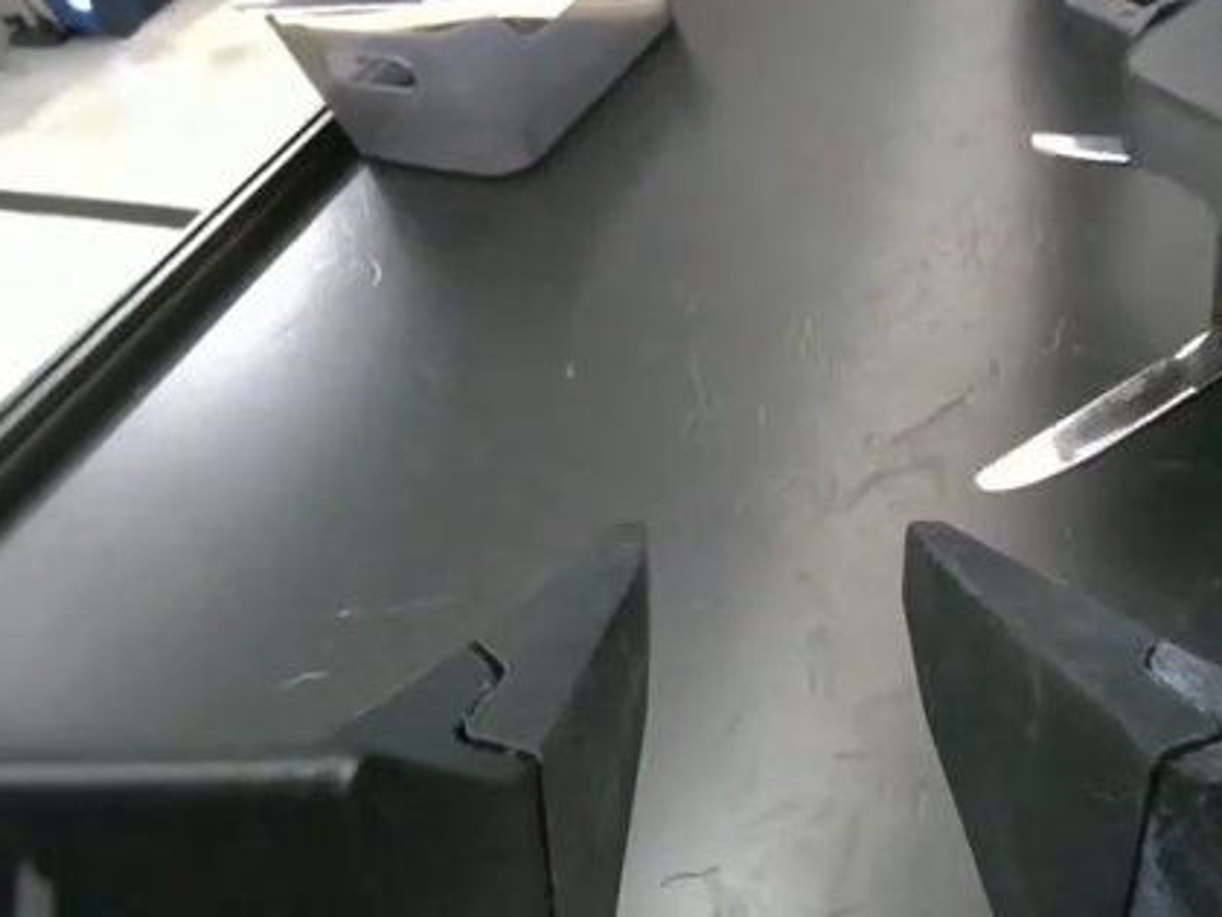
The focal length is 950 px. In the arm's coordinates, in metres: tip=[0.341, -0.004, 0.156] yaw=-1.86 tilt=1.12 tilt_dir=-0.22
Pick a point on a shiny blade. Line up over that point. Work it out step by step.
Shiny blade: at (1203, 362)
Going straight down, the gripper lands: below the picture
Gap right in the picture ≈ 0.142 m
Gap up in the picture ≈ 0.167 m
Picture right, in the arm's axes = (cos(yaw), sin(yaw)) = (cos(-1.86), sin(-1.86)) = (-0.285, -0.958)
Picture up, in the arm's axes = (-sin(yaw), cos(yaw)) = (0.958, -0.285)
Move = gap right · picture right + gap up · picture up = 0.142 · (-0.285, -0.958) + 0.167 · (0.958, -0.285) = (0.120, -0.184) m
Target = tip + move = (0.341, -0.004) + (0.120, -0.184) = (0.461, -0.188) m
Distance to move = √(0.120² + (-0.184)²) = 0.220 m
Lined up before the move (within 0.02 m)? 0.220 ≥ 0.02, so no
